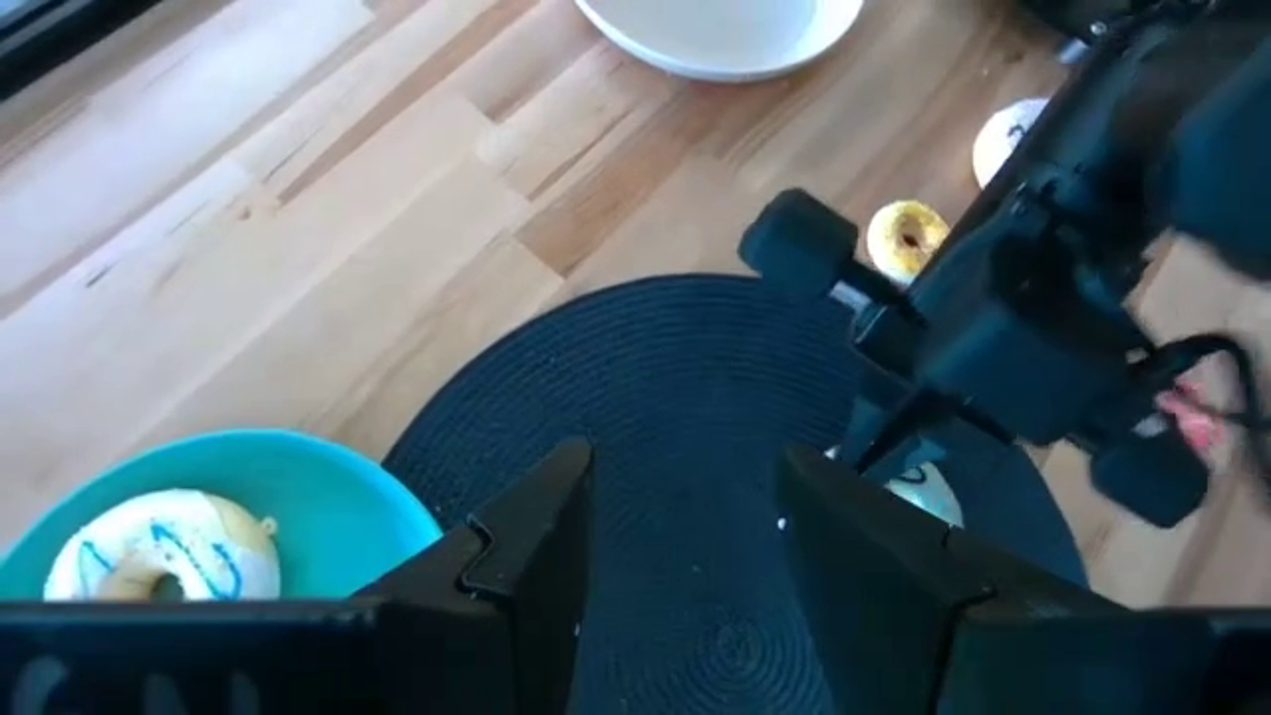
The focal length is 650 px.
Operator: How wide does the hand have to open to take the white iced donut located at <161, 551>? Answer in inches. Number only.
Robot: 1.4
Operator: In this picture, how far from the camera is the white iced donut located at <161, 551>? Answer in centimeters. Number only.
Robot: 25.7
